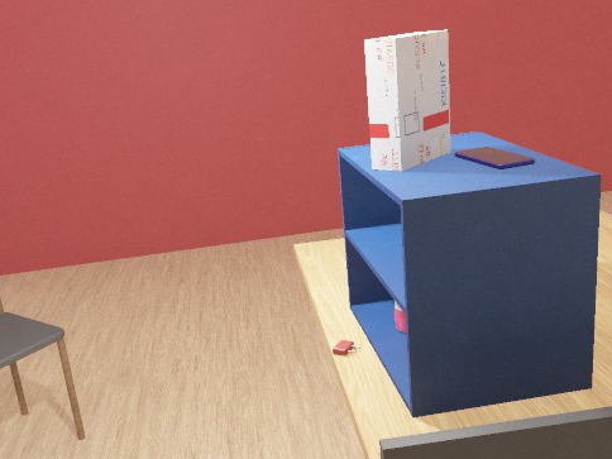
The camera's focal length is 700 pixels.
Q: Distance of the box near (407, 99) from the lens?
A: 111.8 centimetres
Q: The point at (415, 366) — depth?
A: 103.8 centimetres
Q: Find out if the phone near (495, 157) is farther than 180 centimetres from the camera
(Y/N)
A: N
